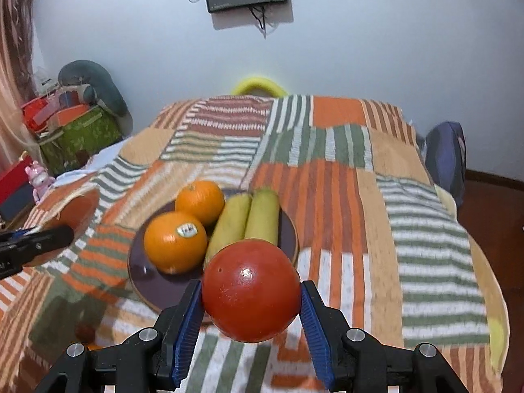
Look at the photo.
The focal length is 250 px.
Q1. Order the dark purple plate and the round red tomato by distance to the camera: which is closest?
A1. round red tomato

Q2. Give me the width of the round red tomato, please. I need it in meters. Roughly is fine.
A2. 0.04

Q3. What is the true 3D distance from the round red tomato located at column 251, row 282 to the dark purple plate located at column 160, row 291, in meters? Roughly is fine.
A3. 0.18

